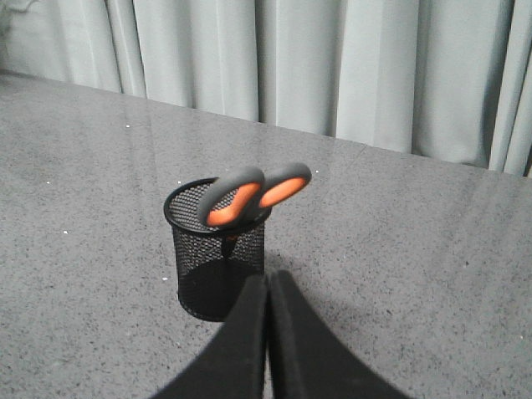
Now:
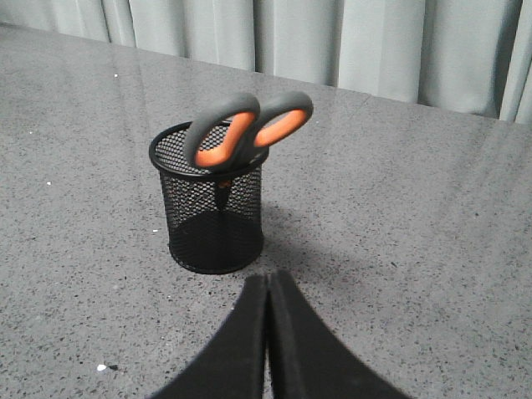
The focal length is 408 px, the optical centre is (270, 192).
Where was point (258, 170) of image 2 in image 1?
[261, 225]
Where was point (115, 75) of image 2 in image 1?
[127, 126]
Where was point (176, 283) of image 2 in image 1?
[184, 331]
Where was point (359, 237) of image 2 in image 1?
[356, 286]
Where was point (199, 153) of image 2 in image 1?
[211, 214]
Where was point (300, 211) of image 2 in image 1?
[301, 259]
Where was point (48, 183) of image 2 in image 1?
[65, 232]
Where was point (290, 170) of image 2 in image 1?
[291, 218]
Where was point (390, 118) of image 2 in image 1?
[385, 168]
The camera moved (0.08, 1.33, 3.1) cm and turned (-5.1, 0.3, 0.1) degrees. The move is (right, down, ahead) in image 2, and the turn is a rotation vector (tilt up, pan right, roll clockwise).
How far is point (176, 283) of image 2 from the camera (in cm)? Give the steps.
In image 1: (184, 331)
Lens distortion: small
Corrected for the turn = (184, 331) rotated by (5.1, -0.3, -0.1) degrees = (184, 292)
Disparity in y = 292 − 283 = 9 px, too small to triangulate
Depth by eye ≈ 32.1 cm
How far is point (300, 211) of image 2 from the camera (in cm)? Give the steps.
In image 1: (301, 259)
Lens distortion: small
Corrected for the turn = (301, 259) rotated by (5.1, -0.3, -0.1) degrees = (299, 222)
Disparity in y = 222 − 211 = 11 px
Pixels from centre = 222 − 192 = 30 px
Depth = (focal length × move down − pixels from centre × move ahead) / disparity = (408 × 1.33 − 30 × 3.1) / 11 = (542.64 − 93) / 11 = 449.64 / 11 = 40.9 cm
